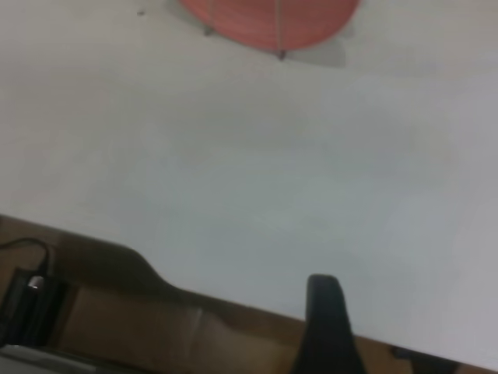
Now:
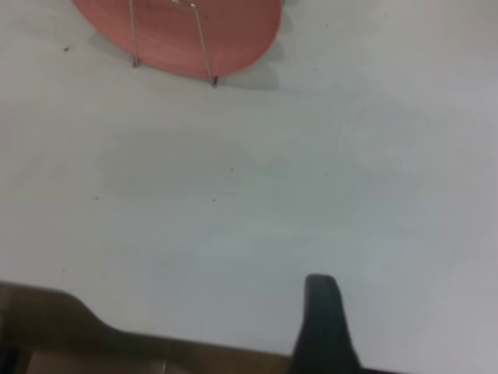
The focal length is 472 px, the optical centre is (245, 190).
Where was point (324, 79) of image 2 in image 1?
[393, 59]
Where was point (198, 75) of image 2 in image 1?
[267, 47]
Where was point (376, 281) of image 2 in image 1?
[423, 266]
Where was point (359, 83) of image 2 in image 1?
[428, 66]
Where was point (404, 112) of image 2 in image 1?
[472, 100]
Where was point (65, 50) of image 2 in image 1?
[140, 14]
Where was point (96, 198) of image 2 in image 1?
[163, 162]
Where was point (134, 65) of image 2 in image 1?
[206, 33]
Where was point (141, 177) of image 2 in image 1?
[205, 145]
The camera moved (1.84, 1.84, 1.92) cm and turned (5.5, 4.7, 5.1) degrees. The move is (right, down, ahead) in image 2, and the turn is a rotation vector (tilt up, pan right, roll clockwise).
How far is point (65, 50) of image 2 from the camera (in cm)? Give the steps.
Same point in image 1: (140, 14)
Lens distortion: small
Without the rotation = (140, 14) rotated by (-5.5, -4.7, -5.1) degrees = (89, 72)
Shift in x = 89 - 65 = 24 px
Pixels from centre = 89 - 245 = -156 px
Depth = (focal length × move right - pixels from centre × move ahead) / shift = (472 × 1.84 - (-156) × 1.92) / 24 = (868.48 - (-299.52)) / 24 = 1168 / 24 = 48.7 cm
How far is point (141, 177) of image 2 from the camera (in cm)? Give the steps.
Same point in image 1: (205, 145)
Lens distortion: small
Without the rotation = (205, 145) rotated by (-5.5, -4.7, -5.1) degrees = (164, 196)
Shift in x = 164 - 141 = 23 px
Pixels from centre = 164 - 245 = -81 px
Depth = (focal length × move right - pixels from centre × move ahead) / shift = (472 × 1.84 - (-81) × 1.92) / 23 = (868.48 - (-155.52)) / 23 = 1024 / 23 = 44.5 cm
